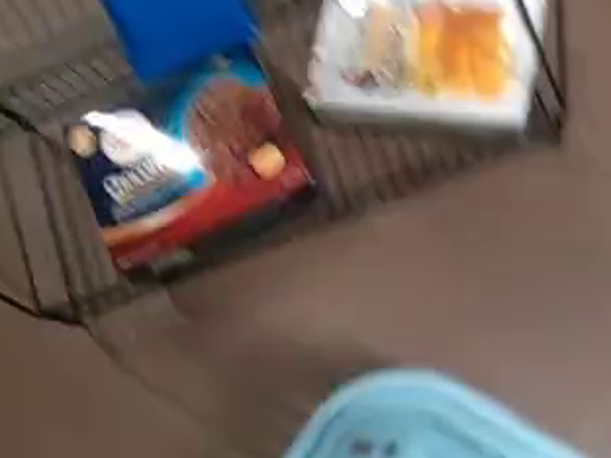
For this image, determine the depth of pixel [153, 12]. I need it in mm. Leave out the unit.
340
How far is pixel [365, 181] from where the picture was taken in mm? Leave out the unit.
584
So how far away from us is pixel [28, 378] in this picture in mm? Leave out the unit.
621
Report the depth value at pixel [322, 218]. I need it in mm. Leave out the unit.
587
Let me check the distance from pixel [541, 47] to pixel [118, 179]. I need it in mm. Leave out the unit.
313
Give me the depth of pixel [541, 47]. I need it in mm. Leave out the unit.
520
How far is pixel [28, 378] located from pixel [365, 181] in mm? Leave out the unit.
315
